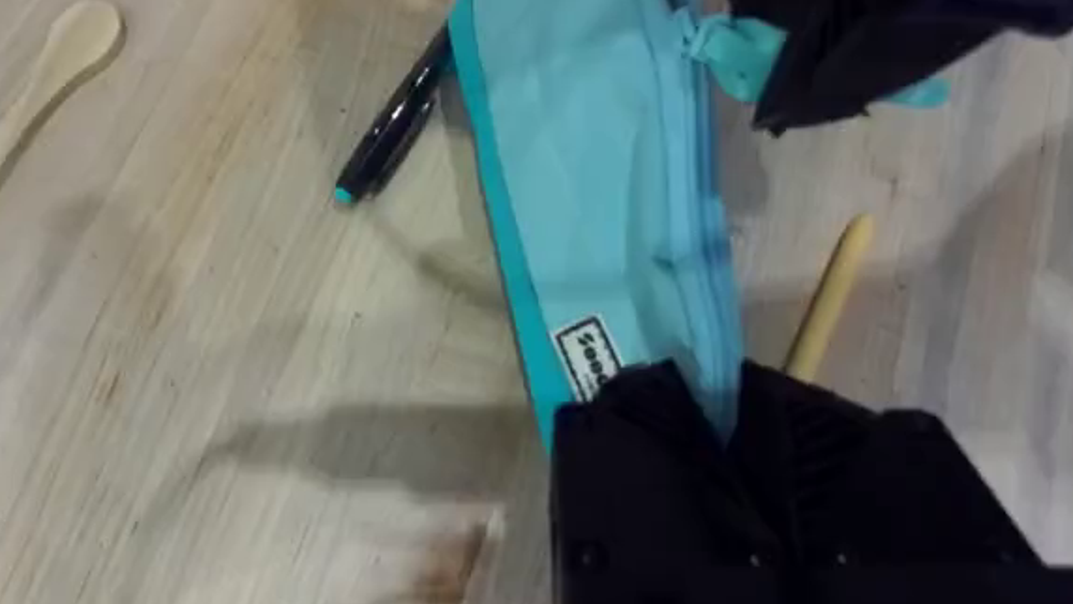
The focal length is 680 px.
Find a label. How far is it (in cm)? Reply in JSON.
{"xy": [589, 357], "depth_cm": 21.6}
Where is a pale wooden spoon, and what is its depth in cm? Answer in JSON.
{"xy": [30, 85], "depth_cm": 27.1}
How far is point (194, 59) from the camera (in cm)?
28.3
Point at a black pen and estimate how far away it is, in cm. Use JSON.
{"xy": [396, 111], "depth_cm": 27.7}
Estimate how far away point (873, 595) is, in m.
0.106
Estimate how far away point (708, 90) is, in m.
0.187
